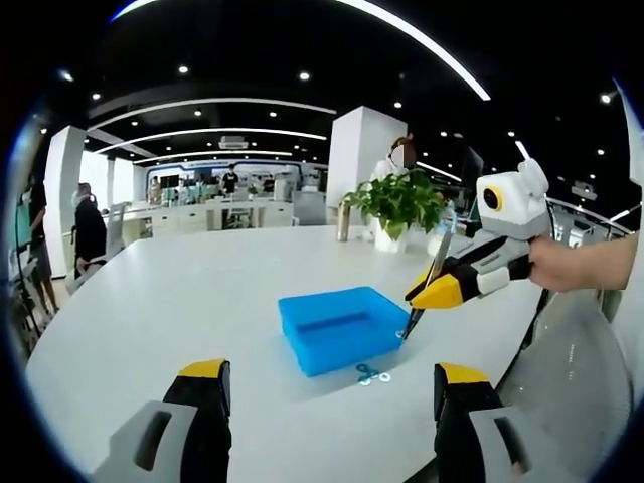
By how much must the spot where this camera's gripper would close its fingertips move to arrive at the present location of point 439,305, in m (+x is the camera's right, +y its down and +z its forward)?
(0.094, -0.017, 0.063)

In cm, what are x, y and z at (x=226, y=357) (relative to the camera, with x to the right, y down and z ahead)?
(-15.1, 13.5, 24.7)

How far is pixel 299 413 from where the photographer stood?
7.32 inches

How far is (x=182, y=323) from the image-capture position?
292mm

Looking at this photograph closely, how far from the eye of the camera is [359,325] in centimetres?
35.5

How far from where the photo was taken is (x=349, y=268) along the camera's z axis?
63.2 centimetres

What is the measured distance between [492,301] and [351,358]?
459 millimetres

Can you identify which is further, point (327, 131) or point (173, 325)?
point (327, 131)

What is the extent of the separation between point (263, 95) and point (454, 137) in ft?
11.401

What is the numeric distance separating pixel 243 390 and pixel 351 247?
717mm

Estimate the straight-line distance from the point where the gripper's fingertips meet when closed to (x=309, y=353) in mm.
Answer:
123

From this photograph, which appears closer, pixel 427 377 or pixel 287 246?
pixel 427 377

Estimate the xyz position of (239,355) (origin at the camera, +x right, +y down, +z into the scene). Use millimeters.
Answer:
(-134, 134, 257)

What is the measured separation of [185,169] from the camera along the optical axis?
159.07 inches

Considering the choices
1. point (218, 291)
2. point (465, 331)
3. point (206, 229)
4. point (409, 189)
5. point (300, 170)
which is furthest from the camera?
point (300, 170)

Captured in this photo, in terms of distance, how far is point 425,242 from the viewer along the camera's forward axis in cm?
110.8

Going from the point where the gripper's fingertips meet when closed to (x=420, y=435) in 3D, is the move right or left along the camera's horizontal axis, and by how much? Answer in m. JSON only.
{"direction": "right", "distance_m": 0.087}

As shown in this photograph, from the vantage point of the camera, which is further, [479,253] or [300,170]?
[300,170]

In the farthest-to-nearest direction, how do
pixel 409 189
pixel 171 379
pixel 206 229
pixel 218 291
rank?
pixel 206 229
pixel 409 189
pixel 218 291
pixel 171 379

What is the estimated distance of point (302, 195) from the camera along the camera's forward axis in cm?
268.3

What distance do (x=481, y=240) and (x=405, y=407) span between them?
211 millimetres

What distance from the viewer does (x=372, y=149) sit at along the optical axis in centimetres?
282.7

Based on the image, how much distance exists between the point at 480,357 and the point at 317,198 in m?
2.736

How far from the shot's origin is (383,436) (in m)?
0.160

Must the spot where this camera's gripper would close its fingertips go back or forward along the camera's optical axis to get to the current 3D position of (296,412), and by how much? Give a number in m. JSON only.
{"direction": "forward", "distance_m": 0.071}

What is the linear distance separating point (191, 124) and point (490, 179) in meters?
5.011

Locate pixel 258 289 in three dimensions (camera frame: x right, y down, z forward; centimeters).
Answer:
(-17.3, 6.4, 45.4)
